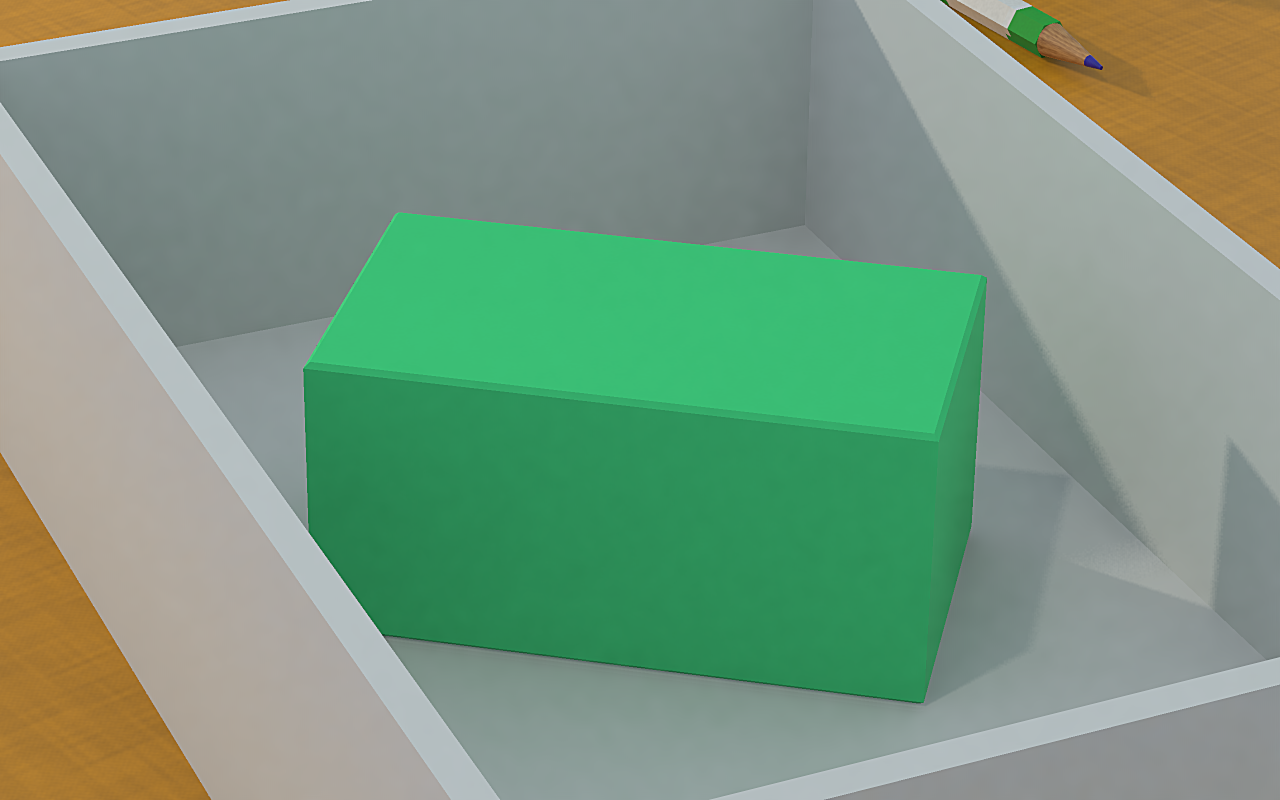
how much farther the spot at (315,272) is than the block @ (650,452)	0.136 meters.
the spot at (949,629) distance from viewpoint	0.745 meters.
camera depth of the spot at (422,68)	0.832 meters.
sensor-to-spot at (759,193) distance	0.883 meters.
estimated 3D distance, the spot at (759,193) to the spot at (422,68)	0.091 meters.
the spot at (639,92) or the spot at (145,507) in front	The spot at (145,507).
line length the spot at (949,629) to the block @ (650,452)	0.075 meters.
